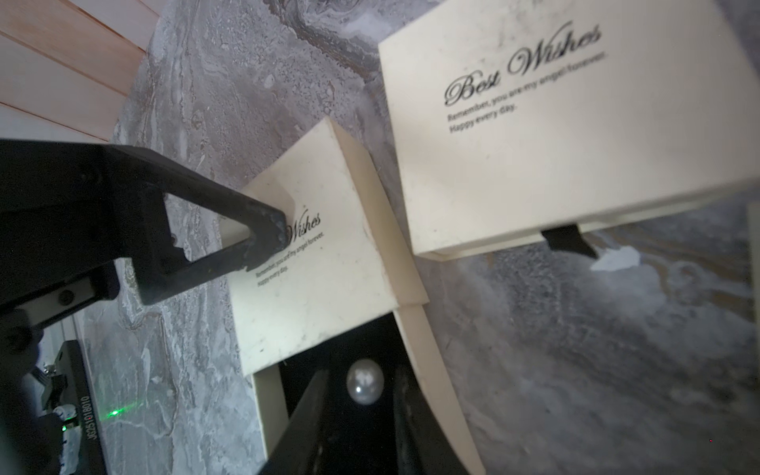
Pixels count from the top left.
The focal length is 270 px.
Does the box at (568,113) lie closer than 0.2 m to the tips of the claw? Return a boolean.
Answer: True
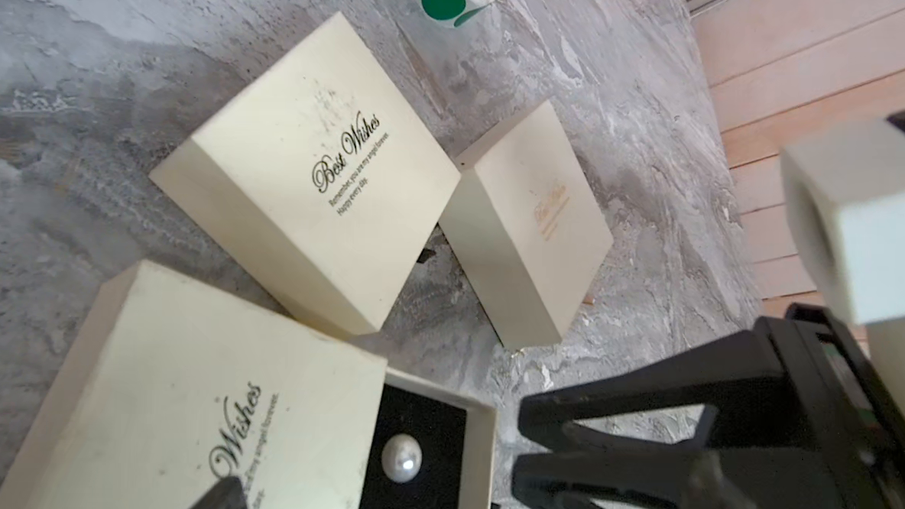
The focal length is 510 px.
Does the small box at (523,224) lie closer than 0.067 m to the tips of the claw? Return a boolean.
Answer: False
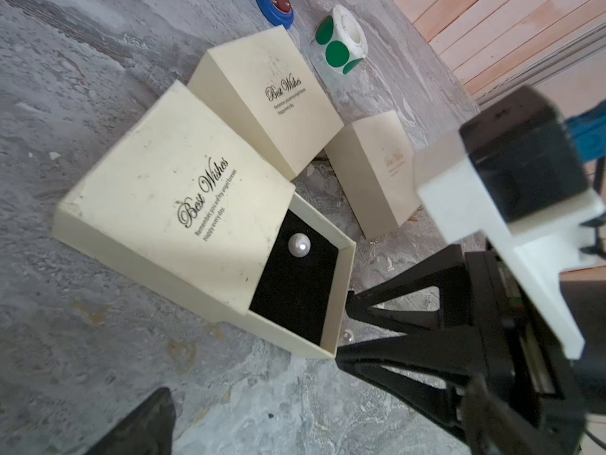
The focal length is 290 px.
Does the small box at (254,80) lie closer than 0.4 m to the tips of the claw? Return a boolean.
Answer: True
